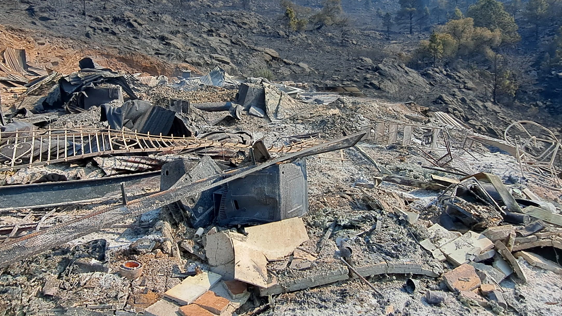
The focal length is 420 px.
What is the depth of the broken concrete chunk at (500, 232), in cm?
453.9
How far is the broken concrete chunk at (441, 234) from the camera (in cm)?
463.7
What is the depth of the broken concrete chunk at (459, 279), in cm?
386.3
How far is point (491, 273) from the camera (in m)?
4.047
